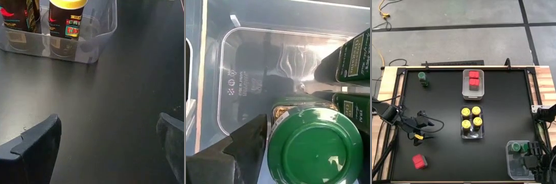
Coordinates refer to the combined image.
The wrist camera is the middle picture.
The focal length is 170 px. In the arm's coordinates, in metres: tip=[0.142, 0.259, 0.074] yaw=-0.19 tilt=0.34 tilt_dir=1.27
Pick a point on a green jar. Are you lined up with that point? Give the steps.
Green jar: at (313, 150)
Where the gripper would land: (304, 121)
Offset right in the image ~ -0.001 m
Offset up in the image ~ -0.005 m
Image right, in the arm's axes = (cos(yaw), sin(yaw)) = (cos(-0.19), sin(-0.19)) = (0.982, -0.189)
Image up, in the arm's axes = (-sin(yaw), cos(yaw)) = (0.189, 0.982)
Move = offset right * image right + offset up * image up = -0.001 * (0.982, -0.189) + (-0.005) * (0.189, 0.982) = (-0.002, -0.005) m
Target = tip + move = (0.142, 0.259) + (-0.002, -0.005) = (0.140, 0.254) m
Distance to move = sqrt((-0.002)**2 + (-0.005)**2) = 0.005 m
Lined up (within 0.02 m)? 0.005 < 0.02, so yes
